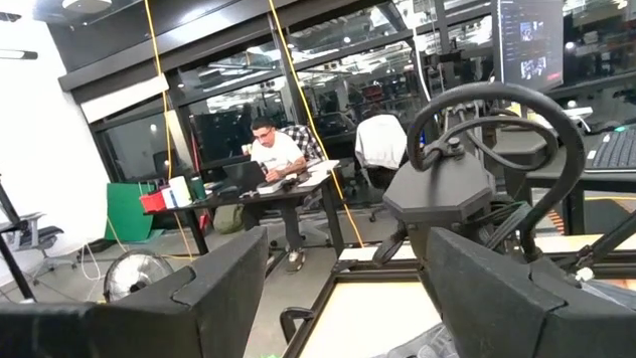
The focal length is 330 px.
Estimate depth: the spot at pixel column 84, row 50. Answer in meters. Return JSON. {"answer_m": 3.80}
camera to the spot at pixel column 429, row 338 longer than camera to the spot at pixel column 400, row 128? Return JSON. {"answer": false}
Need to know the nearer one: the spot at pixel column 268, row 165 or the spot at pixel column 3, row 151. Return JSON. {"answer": "spot at pixel column 268, row 165"}
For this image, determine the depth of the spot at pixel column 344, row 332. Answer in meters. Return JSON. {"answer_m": 0.64}
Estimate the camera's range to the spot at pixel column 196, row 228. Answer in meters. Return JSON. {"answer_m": 2.98}
